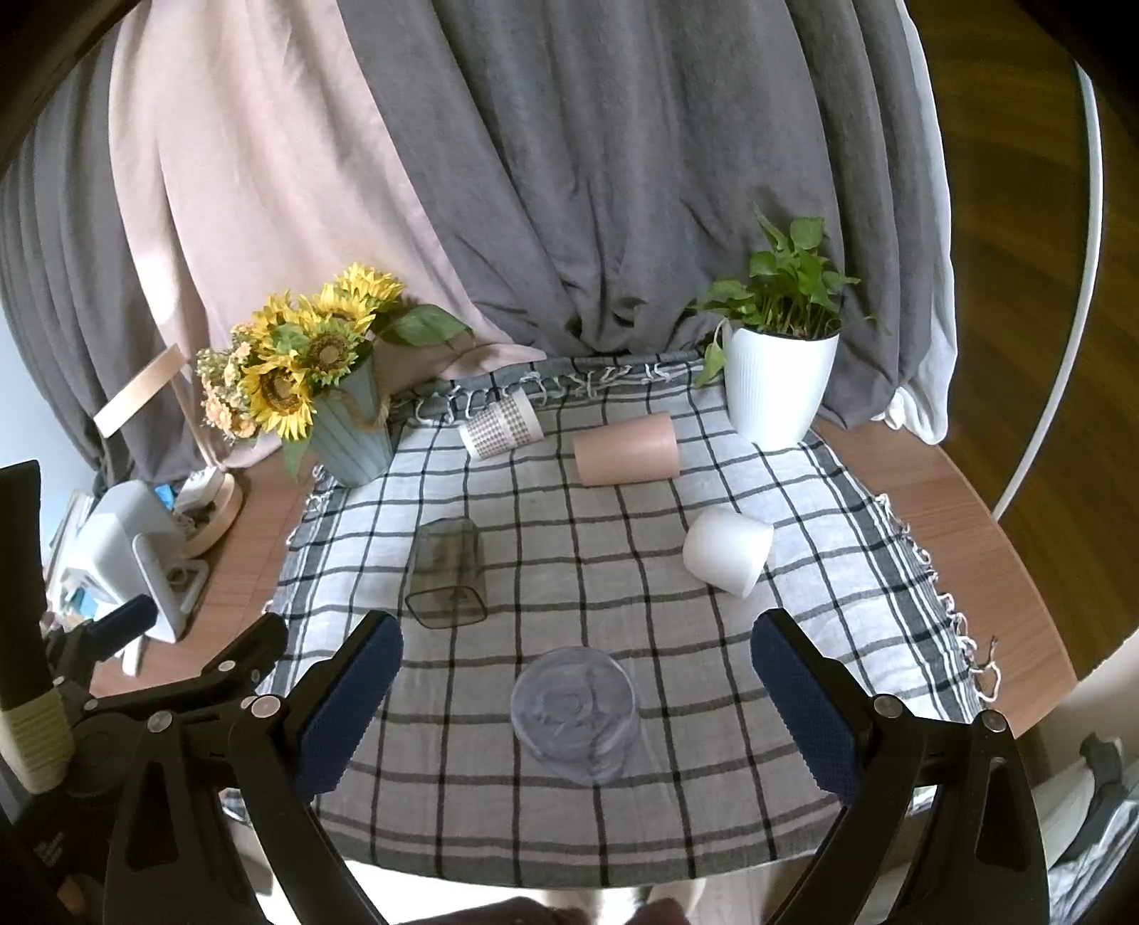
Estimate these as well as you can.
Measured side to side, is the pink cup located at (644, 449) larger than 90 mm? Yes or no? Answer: No
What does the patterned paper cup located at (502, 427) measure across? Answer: 63 mm
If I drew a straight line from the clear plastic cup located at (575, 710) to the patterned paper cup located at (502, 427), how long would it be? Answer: 381 mm
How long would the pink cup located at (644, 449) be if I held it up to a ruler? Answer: 106 mm
